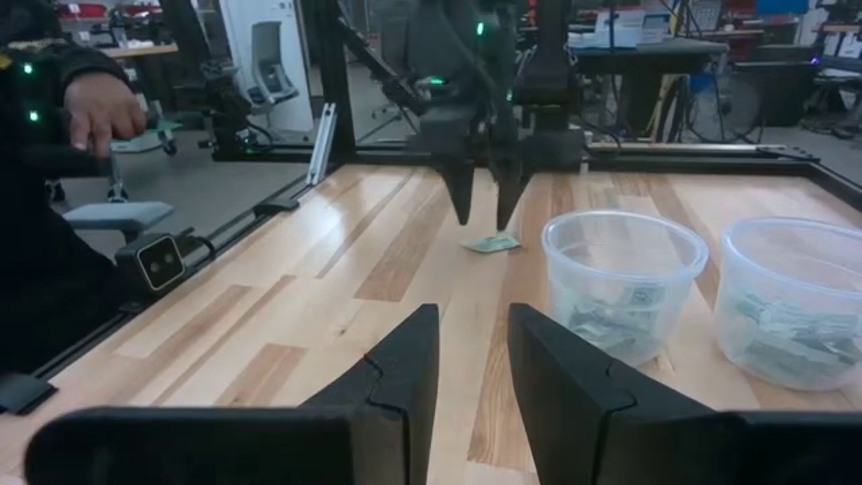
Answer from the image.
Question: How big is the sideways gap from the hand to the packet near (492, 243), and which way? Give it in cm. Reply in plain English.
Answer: Laterally, the packet near (492, 243) lies away from the gripper tips by 5.5 centimeters to the right.

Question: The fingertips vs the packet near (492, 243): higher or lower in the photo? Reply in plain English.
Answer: The fingertips are lower in the photo.

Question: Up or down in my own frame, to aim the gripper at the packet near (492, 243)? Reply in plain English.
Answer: In the end effector's frame, pointing straight at the packet near (492, 243) requires the gripper to move down.

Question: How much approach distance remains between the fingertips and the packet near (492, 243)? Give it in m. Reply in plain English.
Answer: The axial distance from the jaws to the packet near (492, 243) is 0.361 meters.

